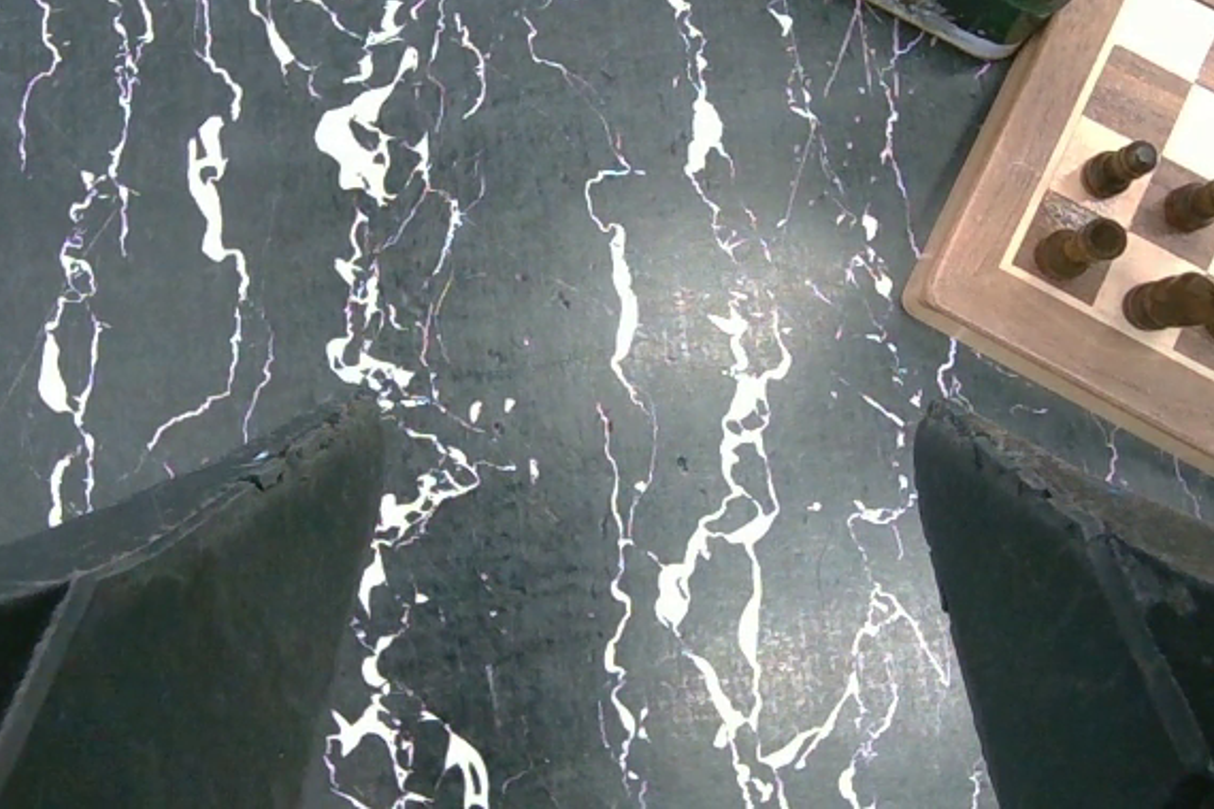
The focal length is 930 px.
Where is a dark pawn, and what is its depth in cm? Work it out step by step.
Position in the image: (1112, 169)
Endpoints: (1082, 183), (1157, 157)
Size in pixels = sqrt((1157 - 1082)^2 + (183 - 157)^2) = 79 px
Actual size: about 2.6 cm
Depth = focal length * actual size / size in pixels = 930 * 2.6 / 79 = 30.6 cm
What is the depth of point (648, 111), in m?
0.336
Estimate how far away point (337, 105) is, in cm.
33.2
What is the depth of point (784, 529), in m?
0.318
